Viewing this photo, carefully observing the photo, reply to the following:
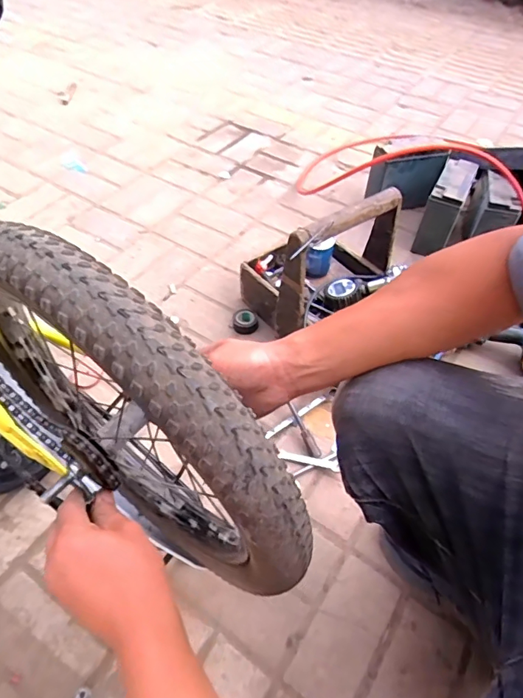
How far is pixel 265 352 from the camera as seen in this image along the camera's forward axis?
1.378 ft

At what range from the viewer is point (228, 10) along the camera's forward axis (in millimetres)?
2090

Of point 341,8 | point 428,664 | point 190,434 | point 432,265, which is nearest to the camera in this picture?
point 190,434

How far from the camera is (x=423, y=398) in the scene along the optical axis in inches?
16.01

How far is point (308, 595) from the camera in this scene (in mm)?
665

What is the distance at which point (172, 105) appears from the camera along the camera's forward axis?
1567 mm

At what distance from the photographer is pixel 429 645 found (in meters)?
0.63

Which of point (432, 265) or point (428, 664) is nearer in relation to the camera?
point (432, 265)

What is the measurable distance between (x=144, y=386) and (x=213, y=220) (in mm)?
1016

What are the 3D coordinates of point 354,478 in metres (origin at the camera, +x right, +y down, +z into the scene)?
(0.086, 0.120, 0.429)

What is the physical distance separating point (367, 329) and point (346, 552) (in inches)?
17.53

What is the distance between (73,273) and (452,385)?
32.8 centimetres

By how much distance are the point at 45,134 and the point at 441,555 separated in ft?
5.12

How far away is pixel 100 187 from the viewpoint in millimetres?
1301

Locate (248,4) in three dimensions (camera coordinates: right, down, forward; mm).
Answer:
(-60, -1590, 2137)

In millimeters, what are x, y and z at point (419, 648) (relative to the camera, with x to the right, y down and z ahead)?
(216, 410, 632)

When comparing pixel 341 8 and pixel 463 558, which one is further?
pixel 341 8

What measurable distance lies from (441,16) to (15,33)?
1.78 metres

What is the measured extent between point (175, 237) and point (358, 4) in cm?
176.2

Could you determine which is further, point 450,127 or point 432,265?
point 450,127

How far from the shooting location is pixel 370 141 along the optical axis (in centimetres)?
144.1

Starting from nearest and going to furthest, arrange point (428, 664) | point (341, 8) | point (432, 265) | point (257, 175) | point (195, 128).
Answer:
point (432, 265) → point (428, 664) → point (257, 175) → point (195, 128) → point (341, 8)

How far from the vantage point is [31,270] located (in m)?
0.27
